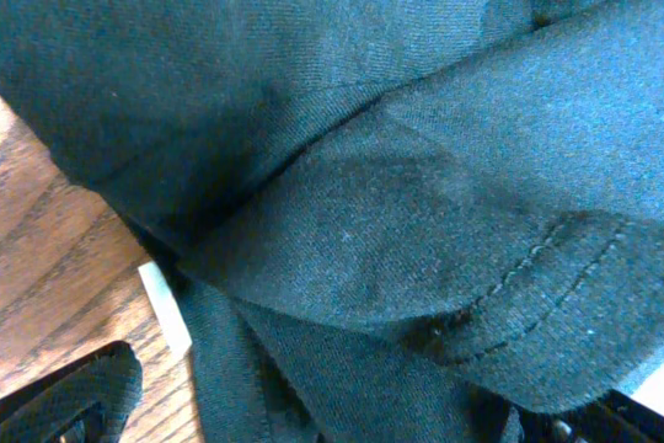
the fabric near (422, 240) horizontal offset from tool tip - 1.7 cm to the right
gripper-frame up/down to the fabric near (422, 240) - 4.0 cm up
